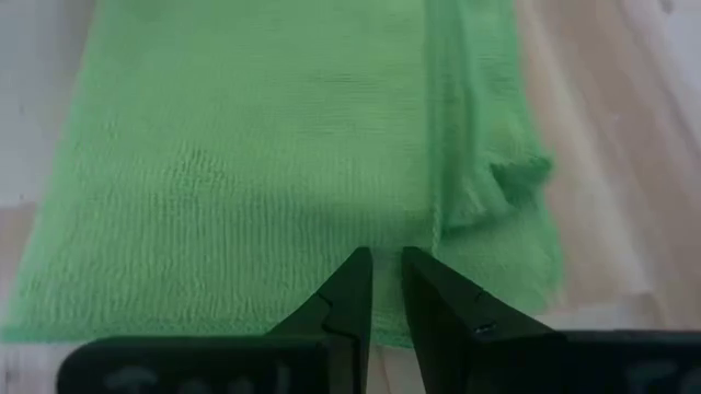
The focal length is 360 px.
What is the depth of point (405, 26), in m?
0.134
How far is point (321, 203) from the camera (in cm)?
11.5
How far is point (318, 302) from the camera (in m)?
0.069
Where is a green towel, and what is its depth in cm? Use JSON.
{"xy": [298, 130], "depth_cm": 12.4}
